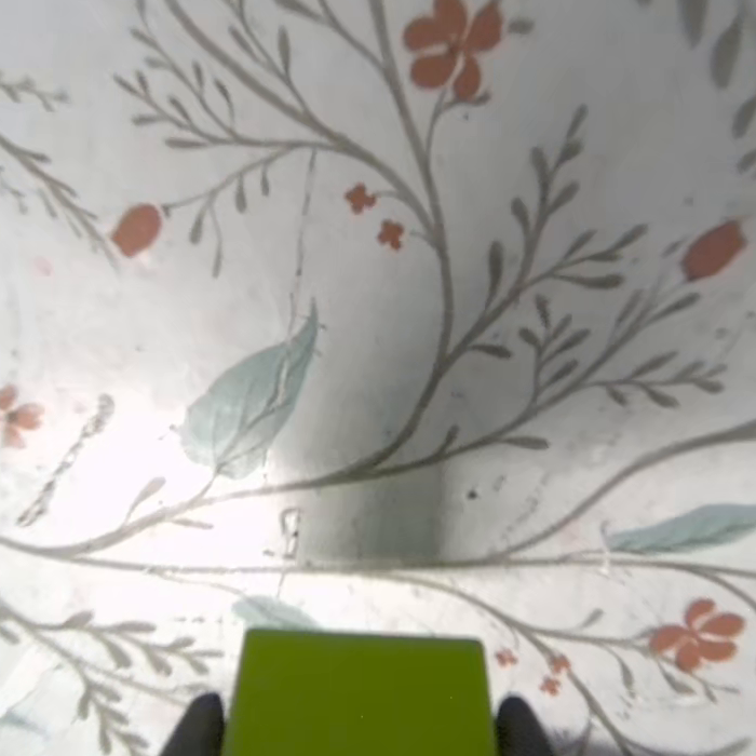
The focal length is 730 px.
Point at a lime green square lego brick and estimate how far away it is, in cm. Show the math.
Pixel: (359, 711)
Opposite edges: (231, 710), (491, 717)
Apparent size = √((491 − 231)² + (717 − 710)²) = 260 px
Real size ≈ 3.1 cm
Distance from the camera = focal length × real size / apparent size = 730 × 3.1 / 260 = 8.7 cm
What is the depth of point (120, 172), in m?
0.104
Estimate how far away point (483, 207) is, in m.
0.105
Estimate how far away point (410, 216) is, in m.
0.106
